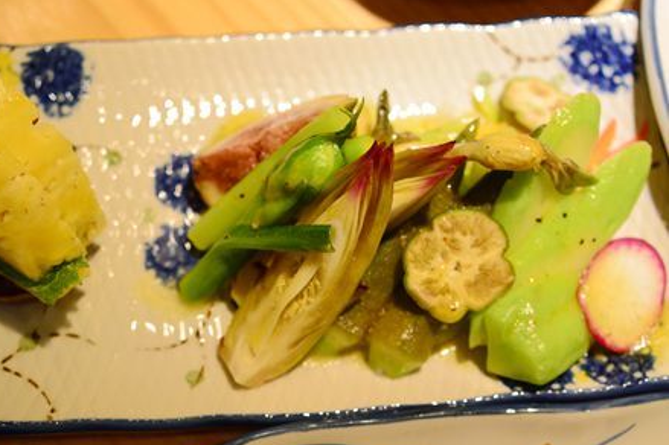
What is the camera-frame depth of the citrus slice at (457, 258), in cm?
36.3
